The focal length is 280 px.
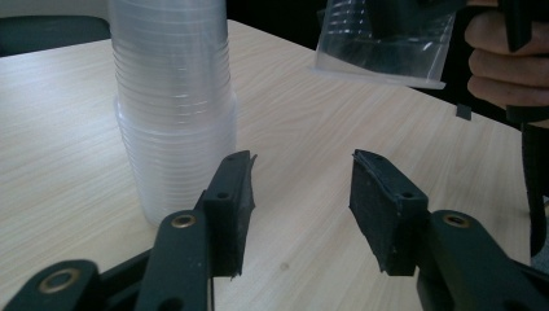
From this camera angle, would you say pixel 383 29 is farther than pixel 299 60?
No

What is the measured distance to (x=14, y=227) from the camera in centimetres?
19.3

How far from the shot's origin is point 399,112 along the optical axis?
396mm

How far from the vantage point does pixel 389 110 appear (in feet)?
1.294

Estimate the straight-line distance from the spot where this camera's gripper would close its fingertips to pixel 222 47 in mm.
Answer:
81

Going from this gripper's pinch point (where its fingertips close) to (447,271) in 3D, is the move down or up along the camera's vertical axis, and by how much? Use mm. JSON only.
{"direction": "down", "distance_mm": 16}

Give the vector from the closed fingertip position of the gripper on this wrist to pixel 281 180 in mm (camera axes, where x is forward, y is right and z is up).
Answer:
(149, -3, -16)

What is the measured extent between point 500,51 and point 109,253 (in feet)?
0.935

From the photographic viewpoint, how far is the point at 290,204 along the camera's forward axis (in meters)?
0.243

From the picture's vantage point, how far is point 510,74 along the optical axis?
0.178 metres

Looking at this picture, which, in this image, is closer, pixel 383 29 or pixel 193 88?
pixel 383 29

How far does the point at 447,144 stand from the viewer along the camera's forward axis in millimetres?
348

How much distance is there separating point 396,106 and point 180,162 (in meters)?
0.344

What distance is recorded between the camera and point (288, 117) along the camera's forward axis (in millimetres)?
346

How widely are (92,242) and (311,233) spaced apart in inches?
6.20

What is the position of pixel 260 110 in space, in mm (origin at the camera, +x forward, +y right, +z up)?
(350, -17, 56)

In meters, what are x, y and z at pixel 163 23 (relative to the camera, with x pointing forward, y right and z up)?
(0.122, -0.048, 0.057)

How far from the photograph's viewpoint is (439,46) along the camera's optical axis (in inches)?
4.53

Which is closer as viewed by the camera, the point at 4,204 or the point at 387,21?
the point at 387,21

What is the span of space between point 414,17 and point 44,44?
1.188m

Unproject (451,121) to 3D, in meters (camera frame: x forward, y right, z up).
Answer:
(0.396, 0.250, 0.049)

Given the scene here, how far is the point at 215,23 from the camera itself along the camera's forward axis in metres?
0.136

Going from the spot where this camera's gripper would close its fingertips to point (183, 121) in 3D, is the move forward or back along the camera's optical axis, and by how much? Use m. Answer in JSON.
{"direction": "forward", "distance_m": 0.034}

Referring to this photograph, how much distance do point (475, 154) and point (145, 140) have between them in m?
0.365

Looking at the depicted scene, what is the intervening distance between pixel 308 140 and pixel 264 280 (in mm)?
169

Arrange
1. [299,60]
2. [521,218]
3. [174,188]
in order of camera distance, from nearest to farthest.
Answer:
[174,188], [521,218], [299,60]

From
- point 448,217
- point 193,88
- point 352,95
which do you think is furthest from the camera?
point 352,95
